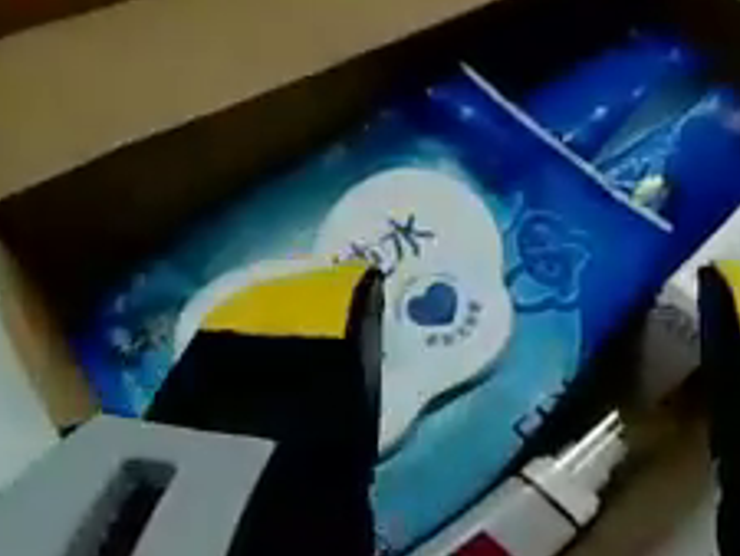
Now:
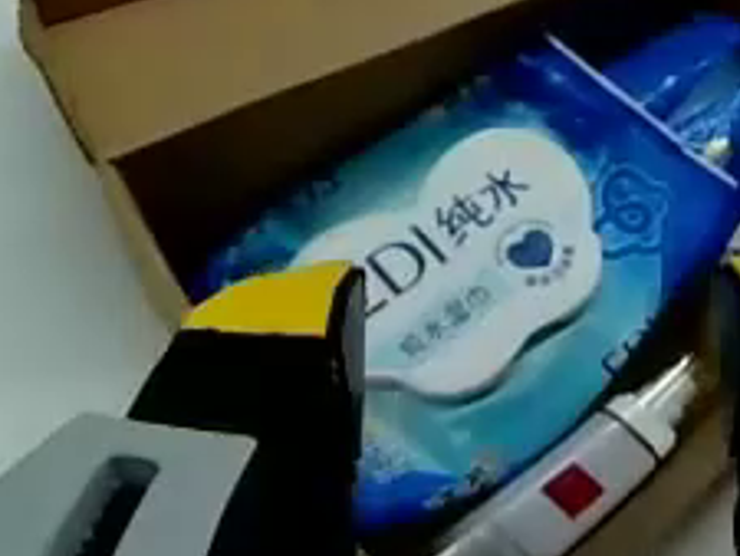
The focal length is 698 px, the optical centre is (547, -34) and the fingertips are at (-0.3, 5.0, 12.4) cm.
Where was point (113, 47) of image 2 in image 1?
[5, 78]
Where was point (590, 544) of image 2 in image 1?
out of view
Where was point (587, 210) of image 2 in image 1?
[499, 260]
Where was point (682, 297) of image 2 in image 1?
[608, 350]
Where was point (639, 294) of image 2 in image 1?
[555, 353]
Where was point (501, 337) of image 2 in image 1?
[397, 401]
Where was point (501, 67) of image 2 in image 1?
[409, 101]
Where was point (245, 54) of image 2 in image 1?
[144, 83]
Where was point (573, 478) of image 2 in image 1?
[482, 548]
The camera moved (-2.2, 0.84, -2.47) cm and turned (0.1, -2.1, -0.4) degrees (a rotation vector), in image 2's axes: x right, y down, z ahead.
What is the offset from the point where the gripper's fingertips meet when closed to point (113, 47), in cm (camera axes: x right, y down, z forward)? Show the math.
Same point in image 1: (5, 78)
Lens distortion: too large to triangulate
Estimated depth ≈ 22.7 cm
Right of the camera ≈ -16.5 cm
Down from the camera ≈ 3.1 cm
Offset = (right, down, depth) - fingertips = (-16.5, 3.1, 22.7) - (-0.3, 5.0, 12.4) = (-16.2, -1.9, 10.3) cm
Is that point where the fingertips would close? no
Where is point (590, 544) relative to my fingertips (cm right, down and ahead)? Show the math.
Same point in image 1: out of view, so can't triangulate
Estimated depth ≈ 15.3 cm
Right of the camera ≈ 1.3 cm
Down from the camera ≈ 17.1 cm
Offset = (right, down, depth) - fingertips = (1.3, 17.1, 15.3) - (-0.3, 5.0, 12.4) = (1.6, 12.1, 2.9) cm
Is that point where the fingertips would close? no
